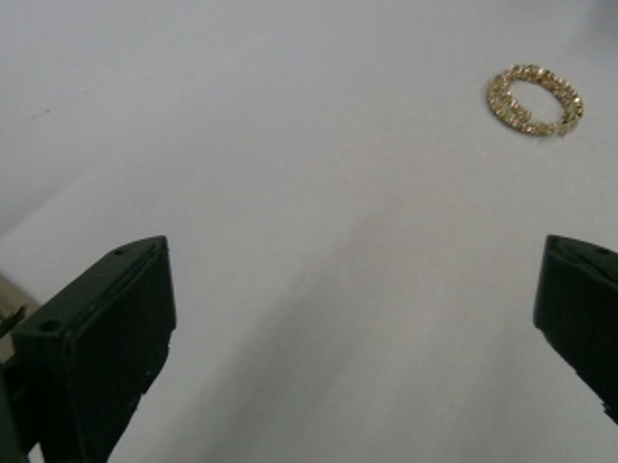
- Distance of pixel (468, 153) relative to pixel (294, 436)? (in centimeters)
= 14.3
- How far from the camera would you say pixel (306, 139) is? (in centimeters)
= 19.4
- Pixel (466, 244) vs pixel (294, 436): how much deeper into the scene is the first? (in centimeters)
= 3.7
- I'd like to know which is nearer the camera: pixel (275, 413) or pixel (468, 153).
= pixel (275, 413)
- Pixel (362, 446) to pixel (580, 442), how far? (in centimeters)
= 7.3
